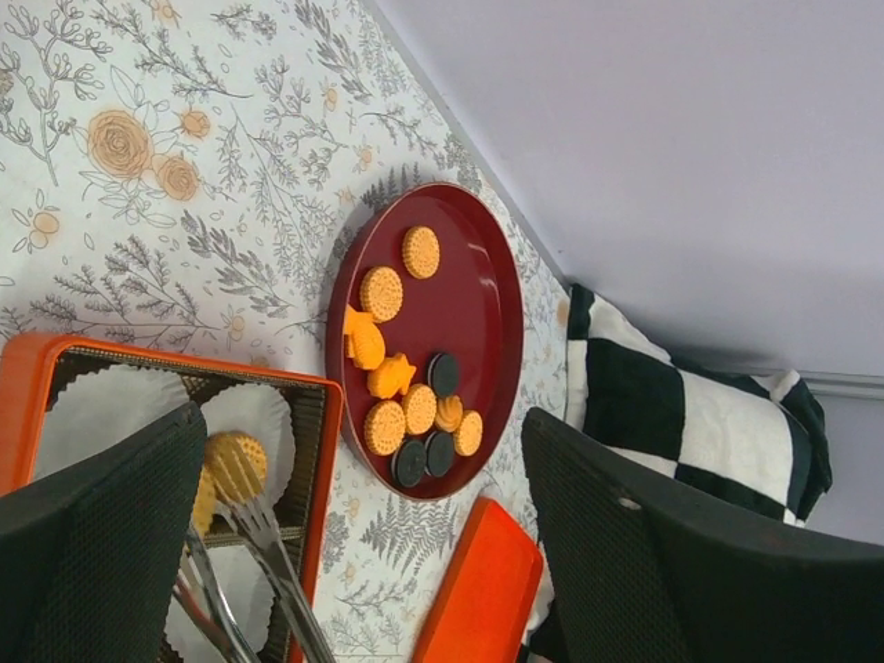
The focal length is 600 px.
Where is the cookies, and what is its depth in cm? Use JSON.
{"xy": [420, 409], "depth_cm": 56.0}
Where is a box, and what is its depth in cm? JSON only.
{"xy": [13, 401], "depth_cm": 28.3}
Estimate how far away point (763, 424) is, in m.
0.771
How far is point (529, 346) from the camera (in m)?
0.758
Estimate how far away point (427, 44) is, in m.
0.541
